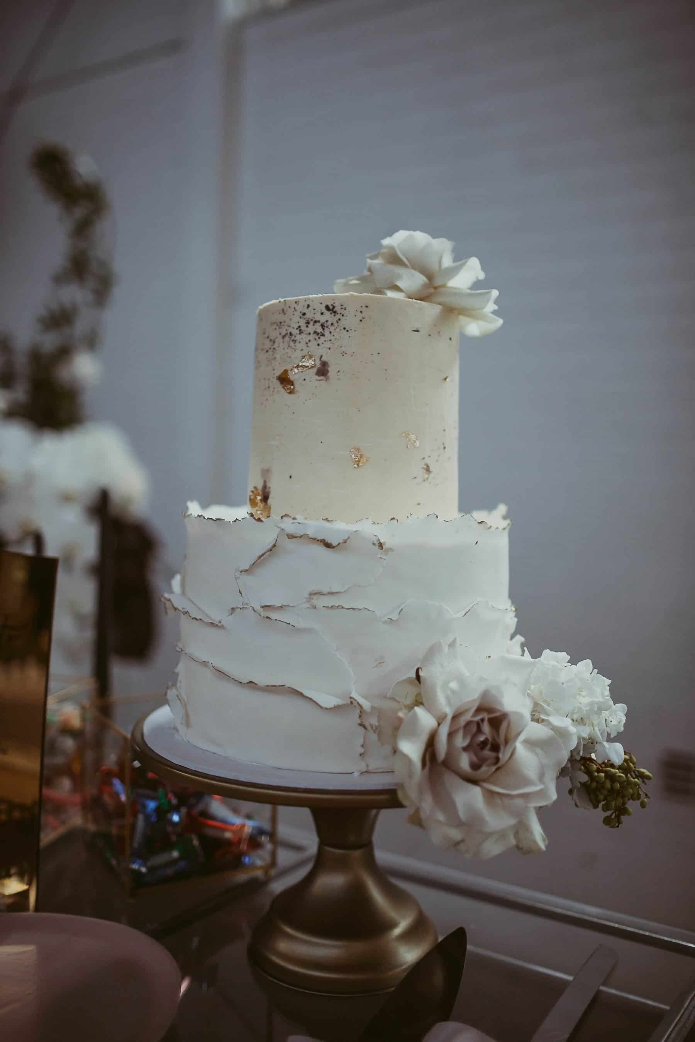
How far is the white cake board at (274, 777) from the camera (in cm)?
77.7
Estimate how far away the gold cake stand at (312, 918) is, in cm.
85.9
